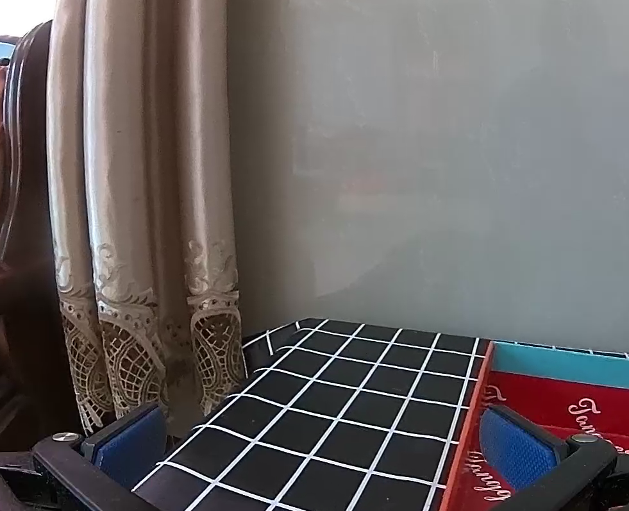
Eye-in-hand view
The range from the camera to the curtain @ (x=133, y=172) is 465 mm.
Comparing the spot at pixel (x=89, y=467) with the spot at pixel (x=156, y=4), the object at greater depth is the spot at pixel (x=156, y=4).
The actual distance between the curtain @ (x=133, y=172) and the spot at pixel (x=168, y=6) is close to 195 mm.
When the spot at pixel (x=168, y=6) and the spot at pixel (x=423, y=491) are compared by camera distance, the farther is the spot at pixel (x=168, y=6).
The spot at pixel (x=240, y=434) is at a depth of 304 mm.
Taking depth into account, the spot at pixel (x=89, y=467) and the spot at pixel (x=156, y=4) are 513 mm apart.
